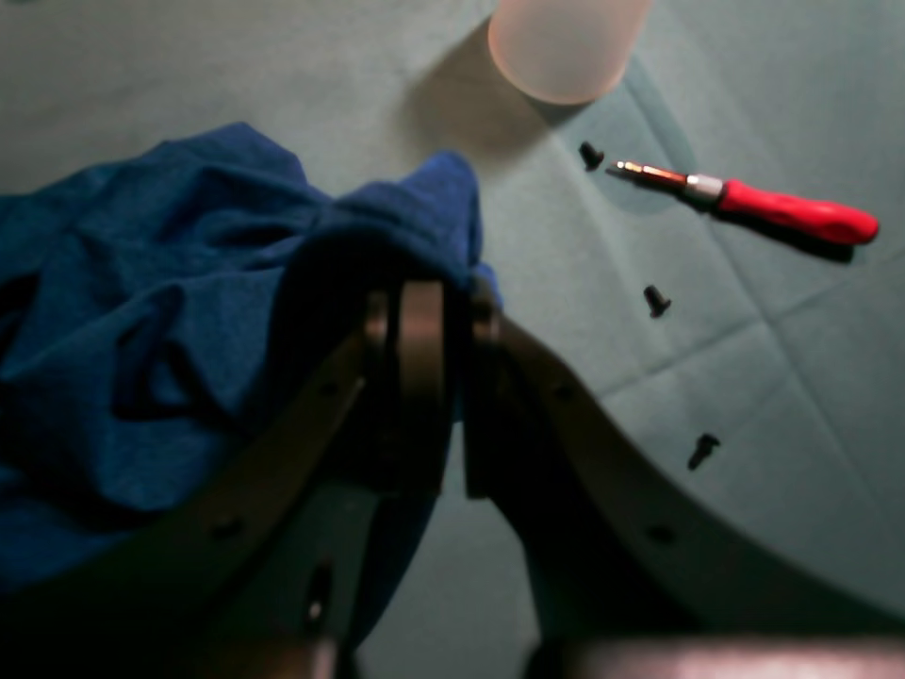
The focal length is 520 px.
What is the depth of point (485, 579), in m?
0.22
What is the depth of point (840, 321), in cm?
27.6
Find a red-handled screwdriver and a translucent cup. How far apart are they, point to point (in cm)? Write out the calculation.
Red-handled screwdriver: pixel (831, 223), depth ≈ 27.8 cm
Translucent cup: pixel (563, 41), depth ≈ 25.6 cm
Gap in the image plane ≈ 17.3 cm
Depth gap = 27.8 - 25.6 = 2.2 cm
Total distance = √(gap in the image plane² + depth gap²) = √(17.3² + 2.2²) = 17.4 cm
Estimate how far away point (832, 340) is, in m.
0.27
